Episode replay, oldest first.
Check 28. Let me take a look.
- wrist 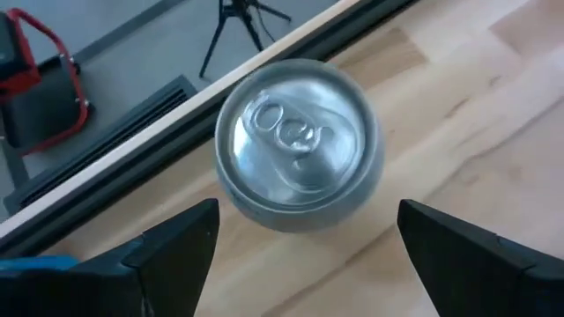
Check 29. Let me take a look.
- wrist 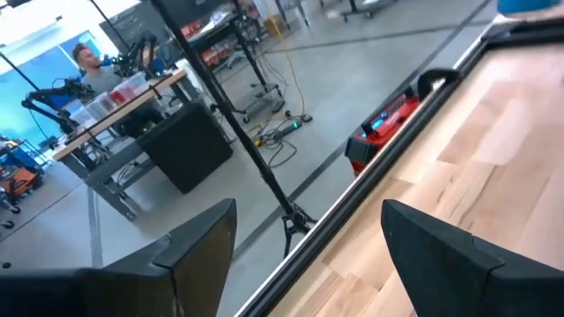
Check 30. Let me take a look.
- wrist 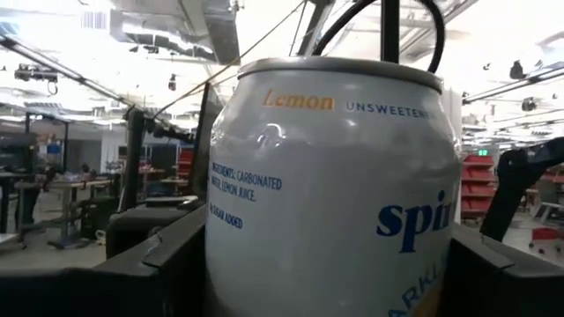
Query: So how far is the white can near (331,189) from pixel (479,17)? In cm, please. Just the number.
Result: 396.1
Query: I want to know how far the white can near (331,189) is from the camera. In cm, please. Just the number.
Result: 5.5
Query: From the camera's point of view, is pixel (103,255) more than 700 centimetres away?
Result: No.
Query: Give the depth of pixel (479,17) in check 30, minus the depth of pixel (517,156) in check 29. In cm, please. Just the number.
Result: 266.8
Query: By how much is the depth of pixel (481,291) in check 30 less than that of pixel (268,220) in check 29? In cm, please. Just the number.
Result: 178.0
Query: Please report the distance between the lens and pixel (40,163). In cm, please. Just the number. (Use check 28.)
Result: 119.2
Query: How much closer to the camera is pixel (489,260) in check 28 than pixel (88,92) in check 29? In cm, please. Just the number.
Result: 238.9
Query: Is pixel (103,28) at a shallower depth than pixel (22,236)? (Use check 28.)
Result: No.
